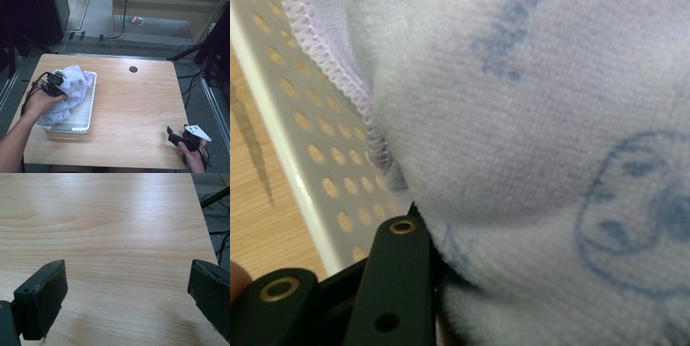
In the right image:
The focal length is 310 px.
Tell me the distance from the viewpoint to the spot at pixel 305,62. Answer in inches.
~6.1 in
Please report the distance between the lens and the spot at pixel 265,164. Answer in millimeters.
~211 mm
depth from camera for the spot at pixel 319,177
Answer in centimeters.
~12.7 cm
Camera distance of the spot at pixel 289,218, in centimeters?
~20.8 cm
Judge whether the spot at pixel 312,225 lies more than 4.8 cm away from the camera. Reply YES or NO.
YES
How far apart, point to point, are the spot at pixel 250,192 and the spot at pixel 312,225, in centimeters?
~12.8 cm
